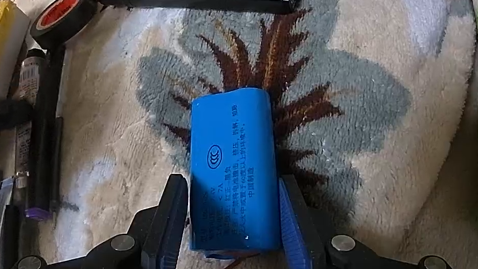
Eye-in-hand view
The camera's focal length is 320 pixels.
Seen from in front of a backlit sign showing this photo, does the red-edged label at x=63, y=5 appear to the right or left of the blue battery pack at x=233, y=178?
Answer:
Left
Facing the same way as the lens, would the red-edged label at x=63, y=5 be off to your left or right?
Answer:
Left
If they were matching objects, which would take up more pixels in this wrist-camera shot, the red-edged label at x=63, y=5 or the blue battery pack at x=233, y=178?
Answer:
The blue battery pack
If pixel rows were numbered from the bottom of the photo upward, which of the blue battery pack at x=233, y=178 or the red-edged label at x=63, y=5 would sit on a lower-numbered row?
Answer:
The blue battery pack
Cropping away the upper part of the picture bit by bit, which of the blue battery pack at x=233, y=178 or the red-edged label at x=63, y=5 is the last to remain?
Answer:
The blue battery pack
